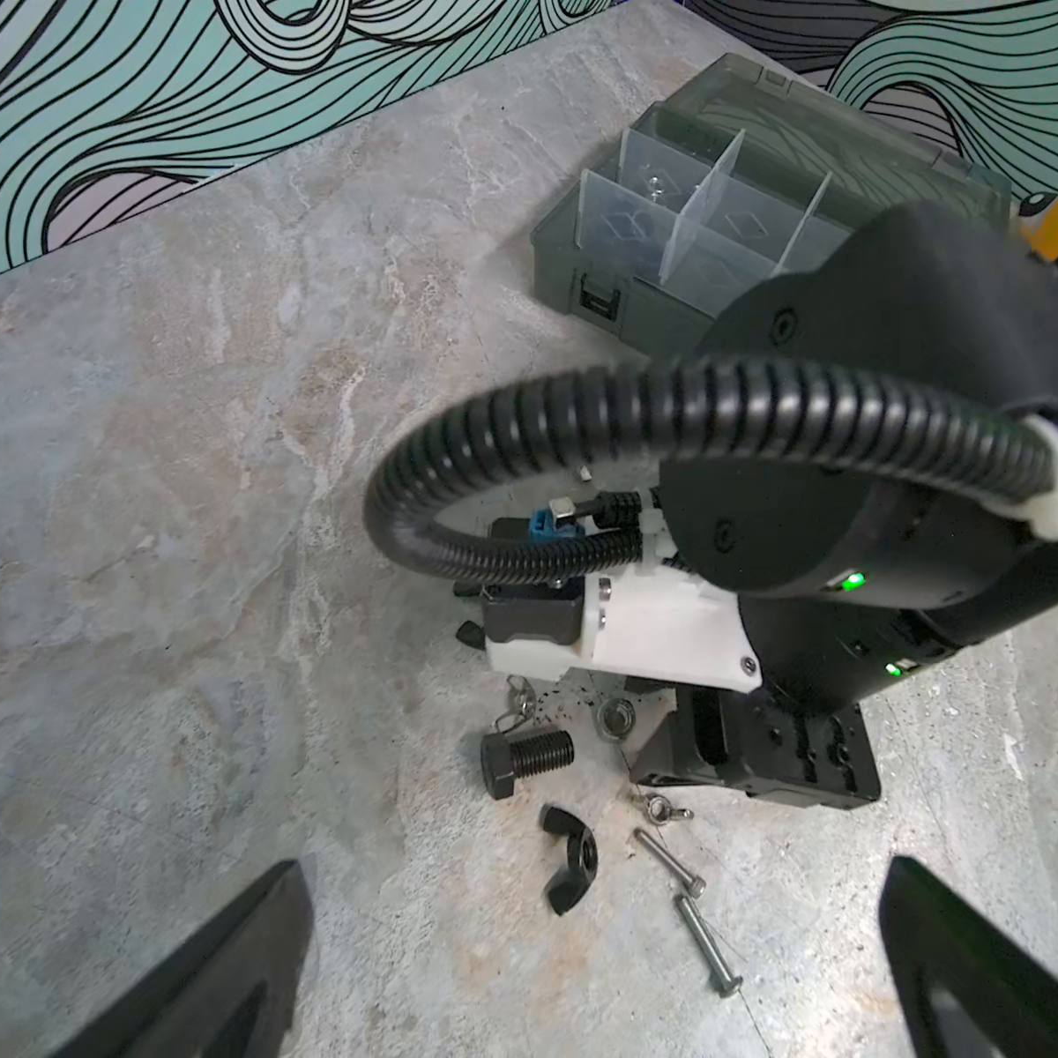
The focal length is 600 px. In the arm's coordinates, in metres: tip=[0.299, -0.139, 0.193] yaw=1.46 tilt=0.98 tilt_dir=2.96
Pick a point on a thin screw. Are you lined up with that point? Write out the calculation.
Thin screw: pixel (728, 982)
Where the gripper would land if lowered vertically: (550, 886)
Gap right in the image: about 0.075 m
Gap up in the image: about -0.033 m
Image right, in the arm's axes = (cos(yaw), sin(yaw)) = (cos(1.46), sin(1.46)) = (0.111, 0.994)
Image up, in the arm's axes = (-sin(yaw), cos(yaw)) = (-0.994, 0.111)
Move = gap right * image right + gap up * image up = 0.075 * (0.111, 0.994) + (-0.033) * (-0.994, 0.111) = (0.041, 0.071) m
New position = tip + move = (0.299, -0.139) + (0.041, 0.071) = (0.340, -0.068) m
Length of the move = sqrt(0.041^2 + 0.071^2) = 0.082 m
Lined up (within 0.02 m)? 0.082 >= 0.02, so no
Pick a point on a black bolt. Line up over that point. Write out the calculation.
Black bolt: pixel (511, 758)
Where the gripper would land if lowered vertically: (550, 886)
Gap right in the image: about -0.020 m
Gap up in the image: about 0.047 m
Image right, in the arm's axes = (cos(yaw), sin(yaw)) = (cos(1.46), sin(1.46)) = (0.111, 0.994)
Image up, in the arm's axes = (-sin(yaw), cos(yaw)) = (-0.994, 0.111)
Move = gap right * image right + gap up * image up = -0.020 * (0.111, 0.994) + 0.047 * (-0.994, 0.111) = (-0.049, -0.015) m
New position = tip + move = (0.299, -0.139) + (-0.049, -0.015) = (0.250, -0.154) m
Length of the move = sqrt((-0.049)^2 + (-0.015)^2) = 0.051 m
Already lined up (within 0.02 m)? 0.051 >= 0.02, so no
